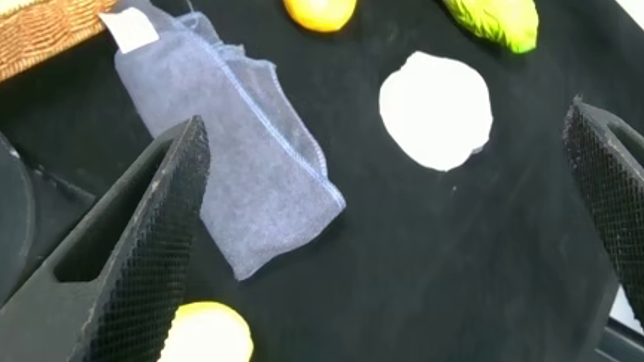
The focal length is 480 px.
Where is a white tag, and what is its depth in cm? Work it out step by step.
Location: (133, 30)
Endpoints: (113, 36), (146, 16)
Apparent size = √((146 − 113)² + (36 − 16)²) = 39 px
Real size ≈ 2.6 cm
Distance = focal length × real size ÷ apparent size = 480 × 2.6 ÷ 39 = 32.0 cm
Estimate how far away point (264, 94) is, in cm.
36.5
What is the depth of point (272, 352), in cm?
29.8
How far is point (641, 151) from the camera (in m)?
0.099
